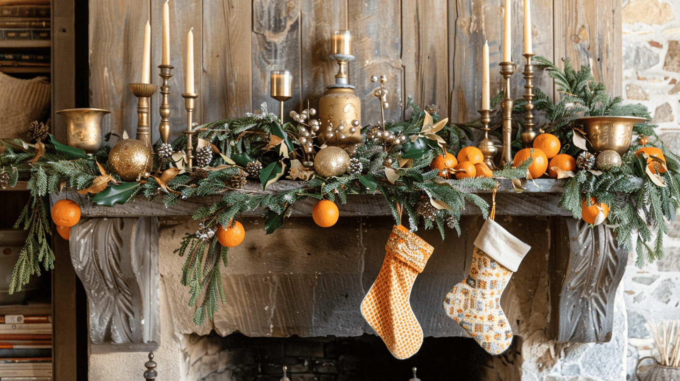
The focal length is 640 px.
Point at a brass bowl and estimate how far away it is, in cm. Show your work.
Pixel: (610, 132)
Opposite edges: (584, 130), (646, 121)
Size in pixels = sqrt((646 - 584)^2 + (130 - 121)^2) = 63 px
Physical size ≈ 17.3 cm
Distance from the camera = focal length * physical size / size in pixels = 640 * 17.3 / 63 = 175.7 cm
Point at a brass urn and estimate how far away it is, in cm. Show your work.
Pixel: (341, 102)
Opposite edges: (341, 31), (341, 147)
Size in pixels = 147 - 31 = 116 px
Physical size ≈ 35.0 cm
Distance from the camera = focal length * physical size / size in pixels = 640 * 35.0 / 116 = 193.1 cm
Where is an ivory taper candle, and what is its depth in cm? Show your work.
Pixel: (485, 77)
Opposite edges: (485, 41), (485, 109)
Size in pixels = 109 - 41 = 68 px
Physical size ≈ 20.1 cm
Distance from the camera = focal length * physical size / size in pixels = 640 * 20.1 / 68 = 189.2 cm
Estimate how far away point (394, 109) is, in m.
2.047
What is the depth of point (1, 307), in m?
2.185
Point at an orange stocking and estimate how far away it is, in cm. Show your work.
Pixel: (398, 293)
Opposite edges: (392, 354), (403, 226)
Size in pixels = sqrt((403 - 392)^2 + (354 - 226)^2) = 128 px
Physical size ≈ 36.8 cm
Distance from the camera = focal length * physical size / size in pixels = 640 * 36.8 / 128 = 184.0 cm
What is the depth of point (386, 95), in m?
2.050
